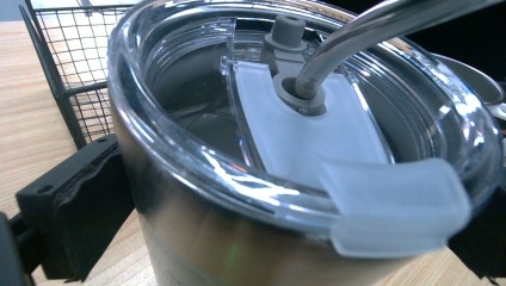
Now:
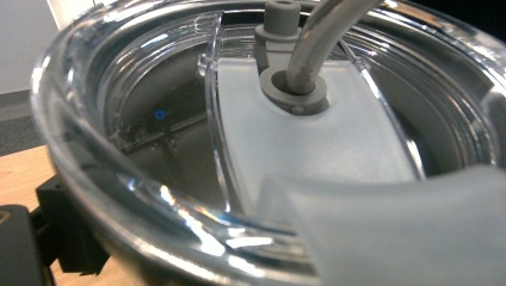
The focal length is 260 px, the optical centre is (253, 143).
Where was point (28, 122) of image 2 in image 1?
out of view
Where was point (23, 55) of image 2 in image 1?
out of view
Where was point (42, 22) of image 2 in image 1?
out of view
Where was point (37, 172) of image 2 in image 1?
out of view
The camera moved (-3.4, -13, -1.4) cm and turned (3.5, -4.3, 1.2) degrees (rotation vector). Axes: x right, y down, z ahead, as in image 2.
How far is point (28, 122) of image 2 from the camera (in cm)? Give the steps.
In image 1: out of view, so can't triangulate
Depth by eye ≈ 132.1 cm
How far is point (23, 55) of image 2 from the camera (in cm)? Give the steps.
In image 1: out of view, so can't triangulate
Depth by eye ≈ 133.2 cm
